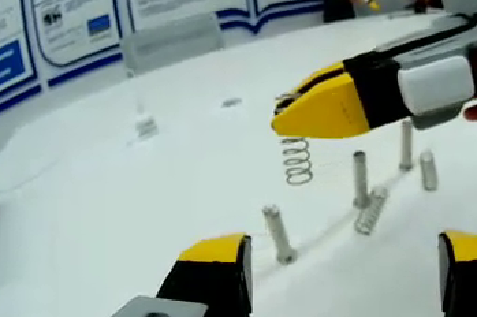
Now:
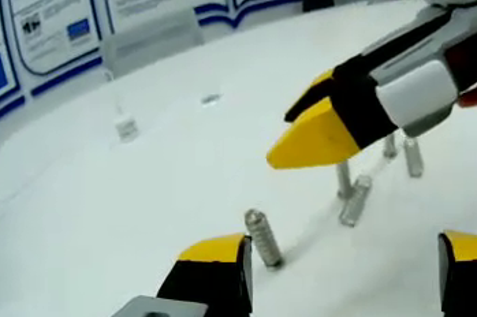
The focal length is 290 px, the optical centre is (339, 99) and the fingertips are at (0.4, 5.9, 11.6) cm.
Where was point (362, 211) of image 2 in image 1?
[377, 220]
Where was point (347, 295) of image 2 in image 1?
[357, 298]
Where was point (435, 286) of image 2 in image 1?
[436, 286]
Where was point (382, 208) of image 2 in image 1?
[395, 218]
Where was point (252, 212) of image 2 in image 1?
[269, 204]
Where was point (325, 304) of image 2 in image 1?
[335, 304]
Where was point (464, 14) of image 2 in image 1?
out of view
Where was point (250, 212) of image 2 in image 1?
[268, 204]
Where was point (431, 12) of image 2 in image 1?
[455, 21]
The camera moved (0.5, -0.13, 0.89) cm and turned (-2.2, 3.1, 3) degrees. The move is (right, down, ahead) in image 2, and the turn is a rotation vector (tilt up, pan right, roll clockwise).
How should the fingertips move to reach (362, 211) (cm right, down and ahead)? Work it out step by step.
Match in image 1: (377, 220)
Lens distortion: small
Without the rotation = (377, 220) rotated by (2.2, -3.1, -3) degrees = (367, 205)
Parallax in y = 205 - 211 = -6 px, too small to triangulate
Depth ~ 24.0 cm
Right of the camera ~ 2.0 cm
Down from the camera ~ 9.8 cm
From the fingertips = (right, down, depth) - fingertips = (2.0, 9.8, 24.0) - (0.4, 5.9, 11.6) = (1.6, 3.9, 12.4) cm
Between the fingers? no
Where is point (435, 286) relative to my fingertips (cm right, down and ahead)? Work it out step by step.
Match in image 1: (436, 286)
Lens distortion: too large to triangulate
Depth ~ 16.3 cm
Right of the camera ~ 6.6 cm
Down from the camera ~ 12.9 cm
From the fingertips = (right, down, depth) - fingertips = (6.6, 12.9, 16.3) - (0.4, 5.9, 11.6) = (6.2, 7.0, 4.7) cm
Between the fingers? no
